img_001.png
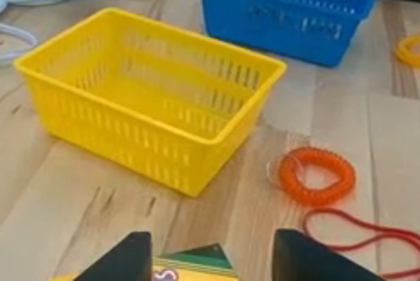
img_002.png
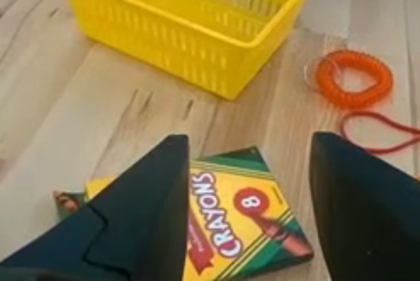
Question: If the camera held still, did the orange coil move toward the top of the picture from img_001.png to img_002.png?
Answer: yes

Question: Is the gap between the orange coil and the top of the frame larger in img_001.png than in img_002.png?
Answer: yes

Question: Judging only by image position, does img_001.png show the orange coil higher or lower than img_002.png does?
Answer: lower

